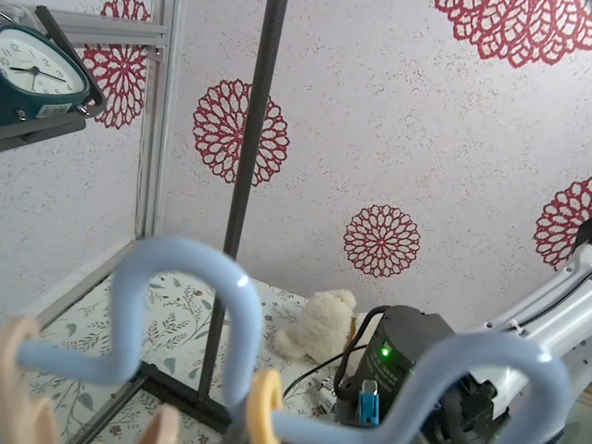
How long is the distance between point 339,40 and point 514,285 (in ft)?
2.063

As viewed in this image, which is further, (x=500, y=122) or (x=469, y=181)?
(x=469, y=181)

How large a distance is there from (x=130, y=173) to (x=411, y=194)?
611 mm

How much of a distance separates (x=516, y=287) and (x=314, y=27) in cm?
68.7

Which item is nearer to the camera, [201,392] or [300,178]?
[201,392]

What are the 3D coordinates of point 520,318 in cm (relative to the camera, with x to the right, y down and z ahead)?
(21.9, 8.9, 32.7)

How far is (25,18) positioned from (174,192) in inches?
18.61

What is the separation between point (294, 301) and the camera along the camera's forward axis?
0.788 metres

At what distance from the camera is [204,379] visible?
19.89 inches

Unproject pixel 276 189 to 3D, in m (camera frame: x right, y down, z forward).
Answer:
(-0.041, -0.068, 0.828)

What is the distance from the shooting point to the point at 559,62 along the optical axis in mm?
603

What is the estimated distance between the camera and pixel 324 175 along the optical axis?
2.590 feet

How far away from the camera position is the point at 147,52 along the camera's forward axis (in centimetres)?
74.1

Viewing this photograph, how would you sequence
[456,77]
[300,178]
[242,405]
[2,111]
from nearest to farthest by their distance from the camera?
1. [242,405]
2. [2,111]
3. [456,77]
4. [300,178]

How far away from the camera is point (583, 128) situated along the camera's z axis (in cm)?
63.1

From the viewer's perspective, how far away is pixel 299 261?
2.899 feet

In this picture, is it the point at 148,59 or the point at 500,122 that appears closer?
the point at 500,122

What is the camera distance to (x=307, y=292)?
91.5cm

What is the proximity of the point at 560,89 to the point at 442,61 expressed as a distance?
22.1cm

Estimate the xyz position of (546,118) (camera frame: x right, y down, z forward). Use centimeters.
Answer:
(47.7, -18.4, 64.1)

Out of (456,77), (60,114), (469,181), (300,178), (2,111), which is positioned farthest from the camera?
(300,178)

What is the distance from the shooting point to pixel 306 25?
688 mm

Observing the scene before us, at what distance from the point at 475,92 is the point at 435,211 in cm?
23.6
